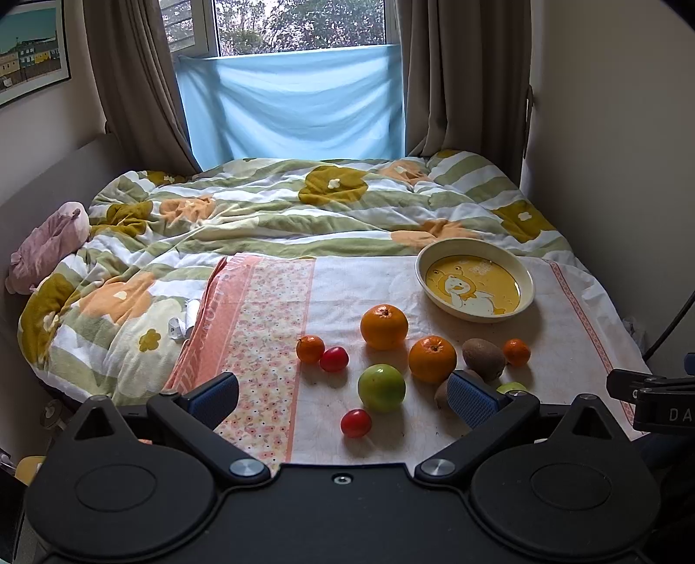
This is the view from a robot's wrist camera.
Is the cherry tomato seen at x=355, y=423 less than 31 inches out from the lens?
yep
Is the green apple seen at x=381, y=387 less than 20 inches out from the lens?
yep
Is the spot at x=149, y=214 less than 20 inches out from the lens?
nope
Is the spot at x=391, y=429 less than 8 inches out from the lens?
nope
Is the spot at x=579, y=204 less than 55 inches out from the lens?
yep
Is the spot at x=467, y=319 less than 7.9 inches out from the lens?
nope
